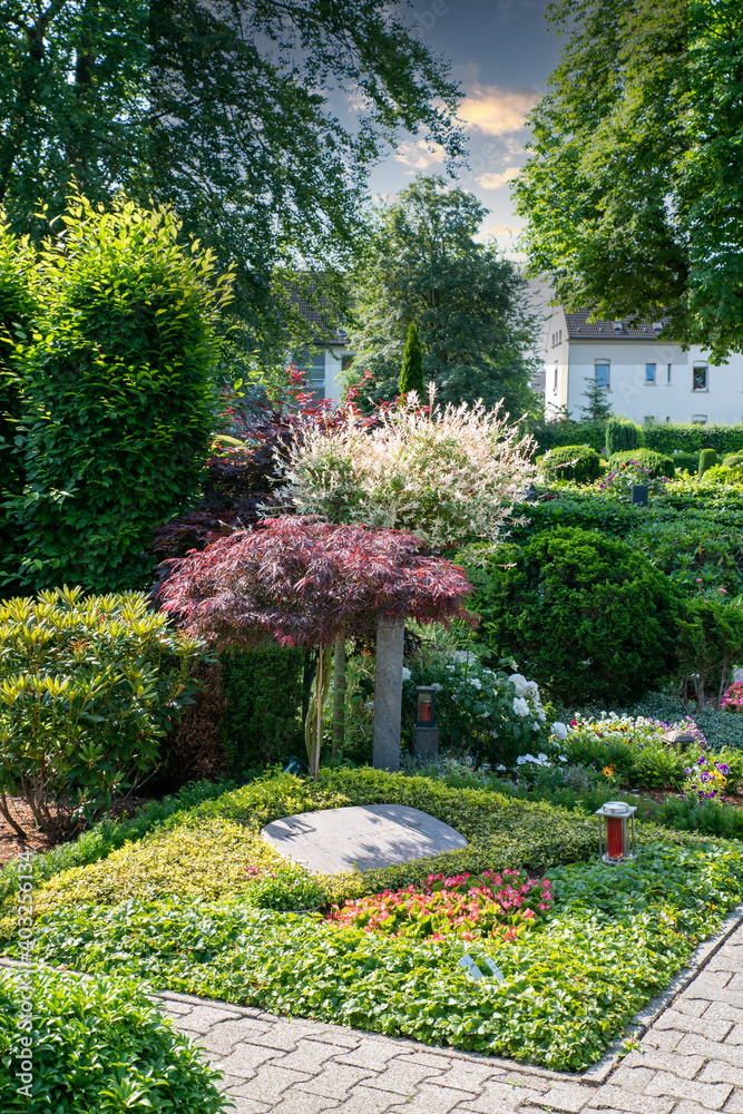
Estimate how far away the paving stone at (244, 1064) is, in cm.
290.0
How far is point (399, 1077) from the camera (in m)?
2.822
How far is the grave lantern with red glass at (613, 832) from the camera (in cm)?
476.6
